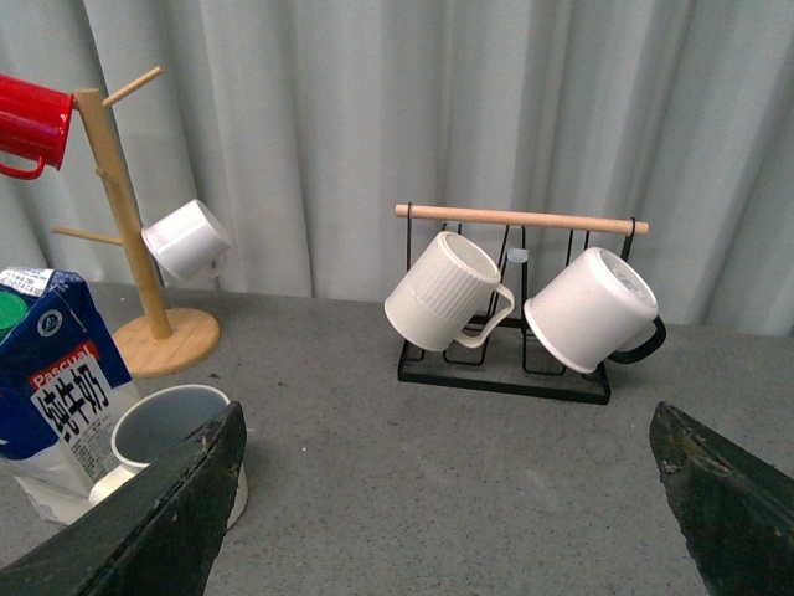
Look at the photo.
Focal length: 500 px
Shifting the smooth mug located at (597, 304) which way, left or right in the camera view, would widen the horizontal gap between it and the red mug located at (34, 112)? right
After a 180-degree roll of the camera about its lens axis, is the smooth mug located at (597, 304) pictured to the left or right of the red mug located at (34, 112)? left
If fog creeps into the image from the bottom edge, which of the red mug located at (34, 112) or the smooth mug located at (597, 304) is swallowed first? the smooth mug
